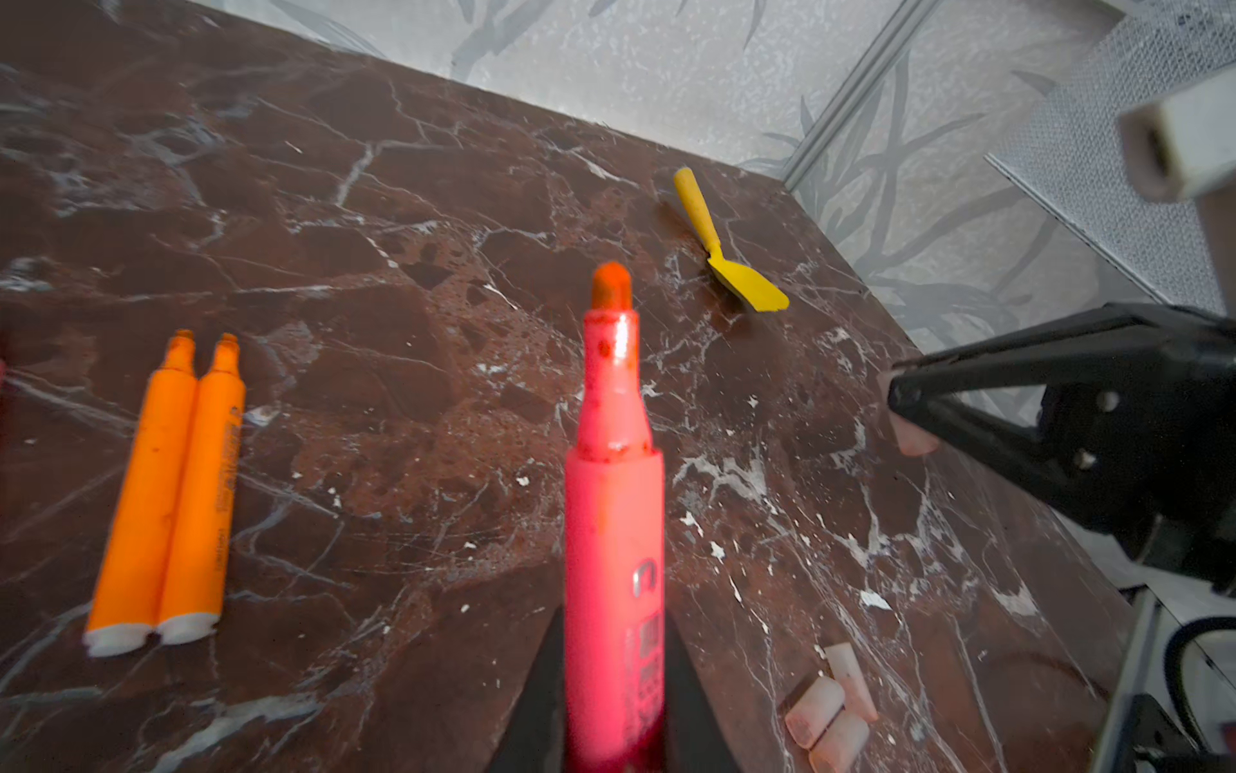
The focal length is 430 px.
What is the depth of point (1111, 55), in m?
0.464
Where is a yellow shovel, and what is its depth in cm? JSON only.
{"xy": [744, 288], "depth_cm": 42.6}
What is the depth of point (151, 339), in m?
0.194
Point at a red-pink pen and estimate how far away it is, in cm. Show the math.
Location: (615, 465)
Edges: (565, 517), (664, 517)
Size in pixels = 664 - 565 = 99 px
True size ≈ 1.4 cm
Depth = focal length × true size / size in pixels = 430 × 1.4 / 99 = 6.1 cm
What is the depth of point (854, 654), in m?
0.273
